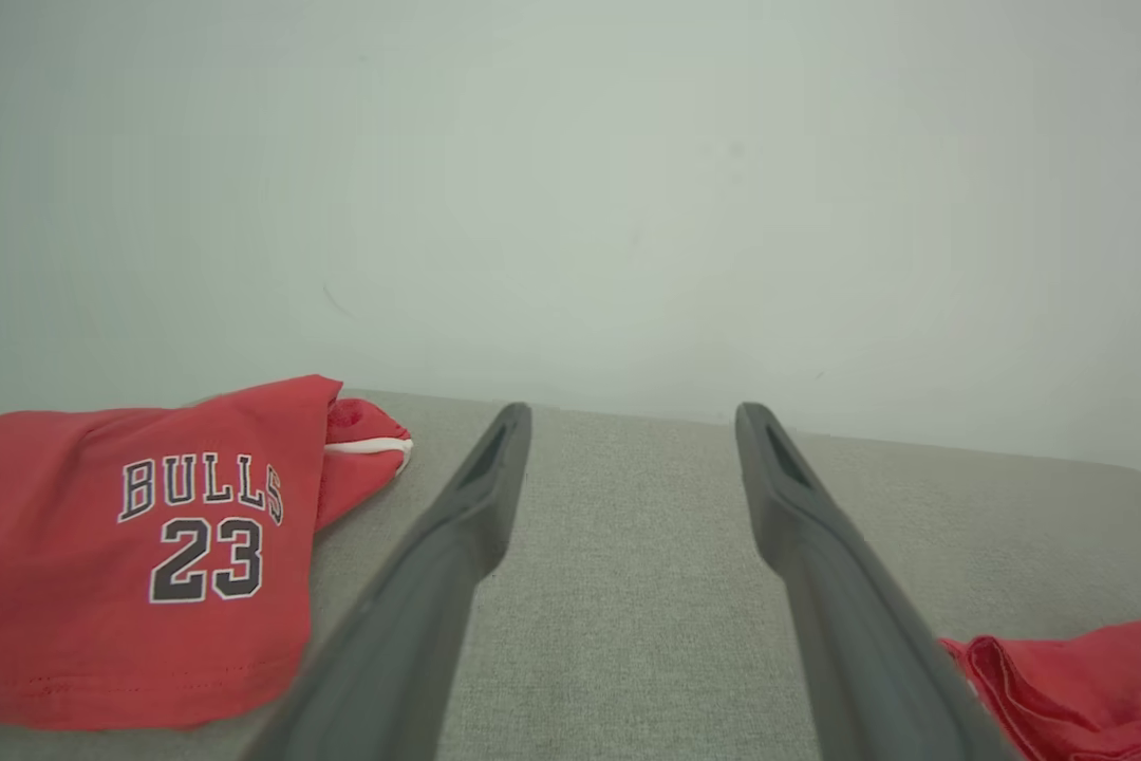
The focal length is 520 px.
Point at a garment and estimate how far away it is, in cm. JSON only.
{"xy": [142, 514], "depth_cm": 17.8}
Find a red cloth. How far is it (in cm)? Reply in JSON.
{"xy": [1132, 693], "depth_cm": 23.0}
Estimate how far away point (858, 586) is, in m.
0.063
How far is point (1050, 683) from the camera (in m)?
0.230
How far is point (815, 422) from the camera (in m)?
0.656
